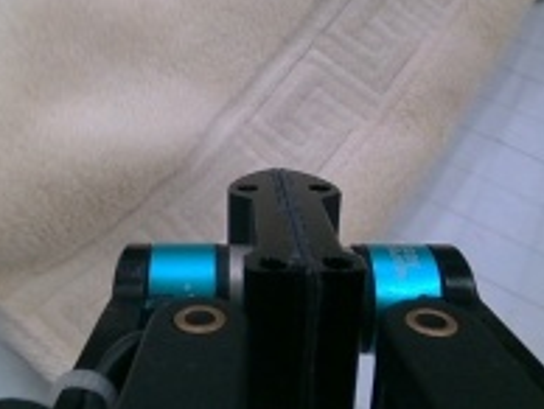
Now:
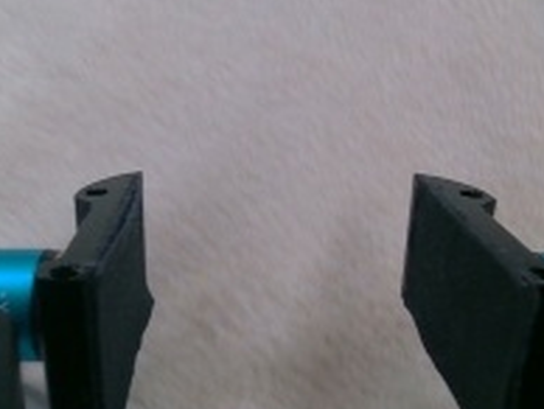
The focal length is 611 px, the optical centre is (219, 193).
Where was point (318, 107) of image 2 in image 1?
hidden
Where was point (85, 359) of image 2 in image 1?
on the gripper
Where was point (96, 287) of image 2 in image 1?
on the gripper
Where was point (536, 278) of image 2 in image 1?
on the gripper
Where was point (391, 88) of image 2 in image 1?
hidden
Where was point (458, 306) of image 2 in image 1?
on the gripper
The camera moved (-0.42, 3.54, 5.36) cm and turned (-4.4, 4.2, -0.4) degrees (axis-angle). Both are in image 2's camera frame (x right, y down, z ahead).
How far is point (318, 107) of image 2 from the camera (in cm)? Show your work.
In image 1: hidden, so can't triangulate
Depth ≈ 14.9 cm
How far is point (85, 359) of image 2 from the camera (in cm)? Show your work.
In image 1: it moves with the camera, so can't triangulate
Depth ≈ 7.1 cm
